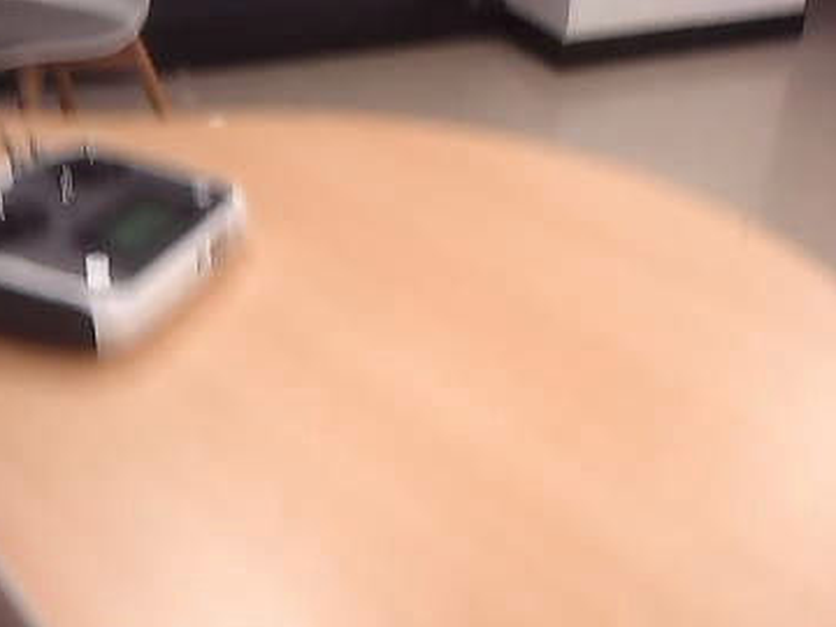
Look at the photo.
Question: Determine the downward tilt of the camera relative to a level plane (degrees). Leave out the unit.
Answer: 30

